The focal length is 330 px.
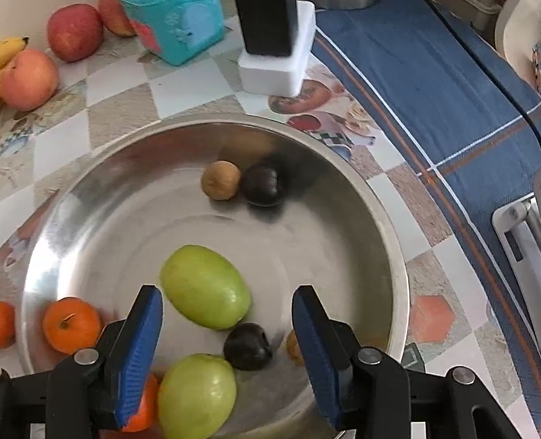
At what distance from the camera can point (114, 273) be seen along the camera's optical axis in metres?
0.204

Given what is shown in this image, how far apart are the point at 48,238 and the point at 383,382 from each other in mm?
215

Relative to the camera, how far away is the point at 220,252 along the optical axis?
0.678 ft

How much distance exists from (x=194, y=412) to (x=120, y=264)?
0.379 ft

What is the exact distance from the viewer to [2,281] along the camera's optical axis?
20.5 cm

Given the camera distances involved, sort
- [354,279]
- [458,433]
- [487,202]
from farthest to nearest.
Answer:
[487,202]
[354,279]
[458,433]

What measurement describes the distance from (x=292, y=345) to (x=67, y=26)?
1.276ft

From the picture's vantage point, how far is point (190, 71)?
11.11 inches

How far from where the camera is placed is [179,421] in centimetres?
13.6

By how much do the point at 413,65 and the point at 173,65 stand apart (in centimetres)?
23.2

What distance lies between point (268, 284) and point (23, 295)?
0.526 feet

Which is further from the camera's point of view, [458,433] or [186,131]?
[186,131]

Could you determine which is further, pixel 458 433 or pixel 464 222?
pixel 464 222

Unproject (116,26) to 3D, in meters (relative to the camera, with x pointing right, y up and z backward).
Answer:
(-0.170, 0.224, -0.302)

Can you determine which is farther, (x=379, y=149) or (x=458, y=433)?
(x=379, y=149)

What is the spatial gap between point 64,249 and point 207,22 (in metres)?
0.236

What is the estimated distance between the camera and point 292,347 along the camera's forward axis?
16.5 cm

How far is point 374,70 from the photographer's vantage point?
264mm

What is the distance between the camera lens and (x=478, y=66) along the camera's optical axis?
0.263 meters

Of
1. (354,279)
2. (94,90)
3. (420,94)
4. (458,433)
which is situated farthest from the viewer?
(94,90)

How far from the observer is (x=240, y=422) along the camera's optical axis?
0.529 ft

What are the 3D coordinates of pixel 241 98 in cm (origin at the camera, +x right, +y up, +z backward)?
(-2.2, 10.1, -26.3)

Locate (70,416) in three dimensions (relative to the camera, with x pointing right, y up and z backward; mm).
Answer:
(-39, -41, -49)
